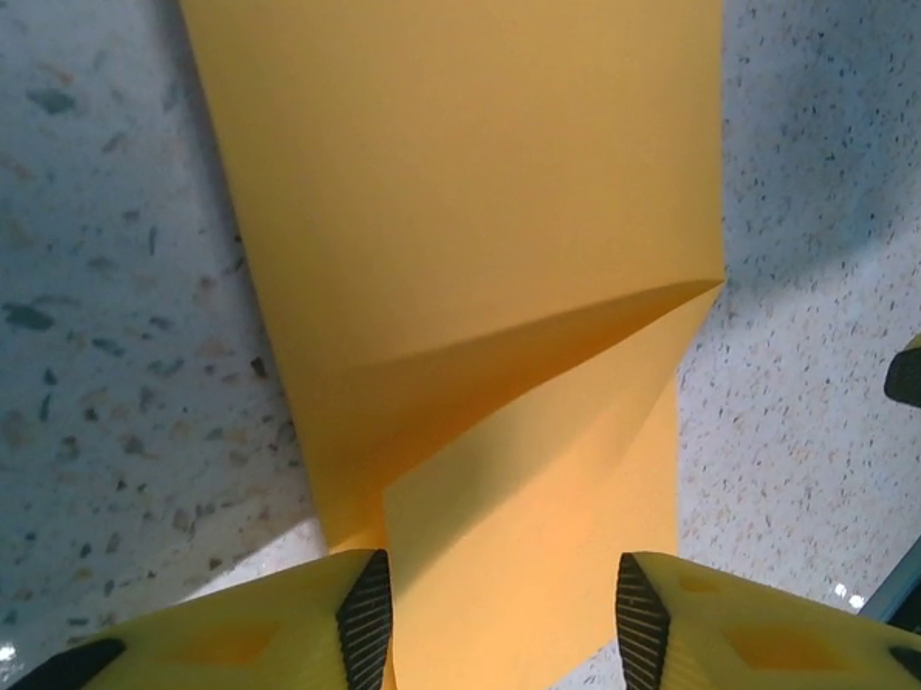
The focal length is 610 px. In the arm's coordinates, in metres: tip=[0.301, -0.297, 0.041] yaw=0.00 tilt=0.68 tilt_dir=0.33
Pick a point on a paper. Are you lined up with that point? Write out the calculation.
Paper: at (472, 175)
Spot straight below the gripper: (414, 508)
Offset right in the picture ~ 0.014 m
Offset up in the picture ~ 0.061 m
Picture right, in the arm's axes = (cos(yaw), sin(yaw)) = (cos(0.00), sin(0.00)) = (1.000, 0.000)
Picture up, in the arm's axes = (-sin(yaw), cos(yaw)) = (0.000, 1.000)
Move = offset right * picture right + offset up * picture up = 0.014 * (1.000, 0.000) + 0.061 * (0.000, 1.000) = (0.014, 0.061) m
Goal = tip + move = (0.301, -0.297) + (0.014, 0.061) = (0.315, -0.236) m
Distance to move = sqrt(0.014**2 + 0.061**2) = 0.063 m
Lined up (within 0.02 m)? 0.063 >= 0.02, so no
